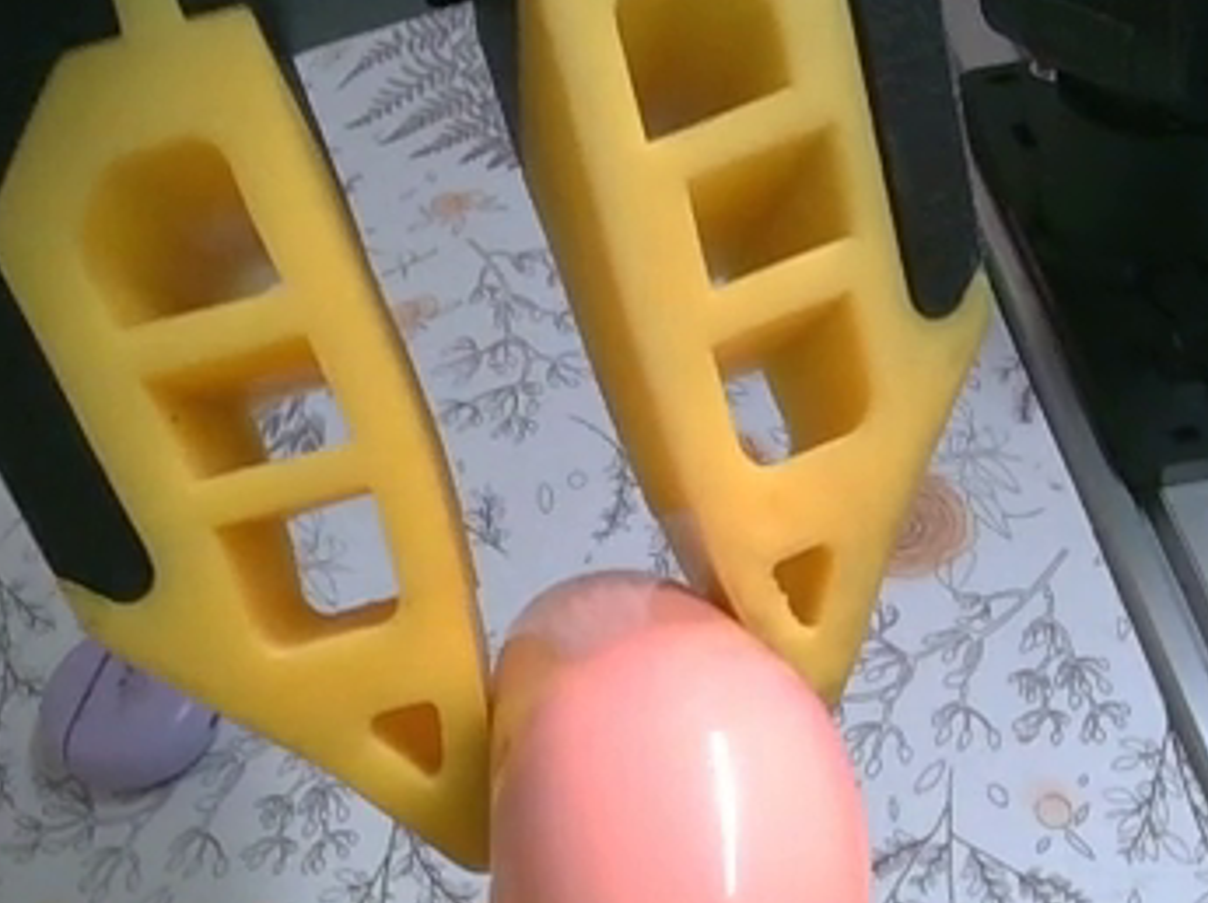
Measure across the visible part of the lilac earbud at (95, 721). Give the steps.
Physical size ≈ 4.4 cm
Edges: (47, 694), (184, 770)
Size in pixels = √((184 − 47)² + (770 − 694)²) = 157 px
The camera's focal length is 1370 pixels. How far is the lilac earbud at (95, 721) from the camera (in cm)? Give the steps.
Depth = focal length × physical size ÷ size in pixels = 1370 × 4.4 ÷ 157 = 38.4 cm
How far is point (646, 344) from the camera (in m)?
0.09
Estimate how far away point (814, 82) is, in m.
0.09
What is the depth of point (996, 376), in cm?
42.6
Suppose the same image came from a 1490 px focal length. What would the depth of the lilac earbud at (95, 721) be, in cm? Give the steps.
Depth = focal length × physical size ÷ size in pixels = 1490 × 4.4 ÷ 157 = 41.8 cm
